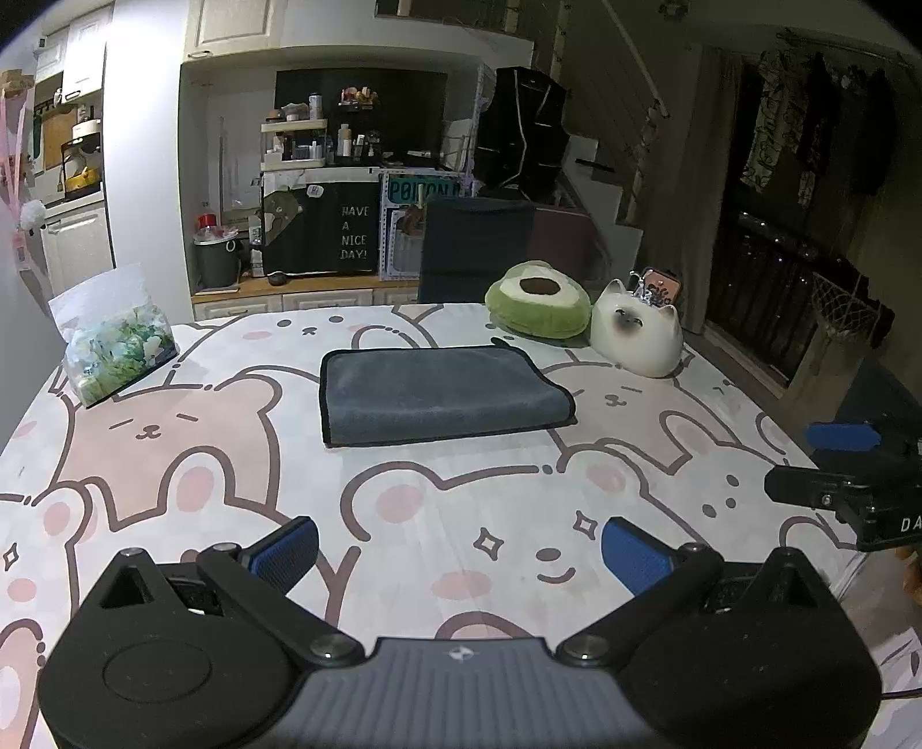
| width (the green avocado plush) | 6 inches. |
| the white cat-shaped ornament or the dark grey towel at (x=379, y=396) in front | The dark grey towel. |
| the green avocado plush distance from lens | 26 inches. |
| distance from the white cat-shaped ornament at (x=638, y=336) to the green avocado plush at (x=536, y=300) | 7 inches. |
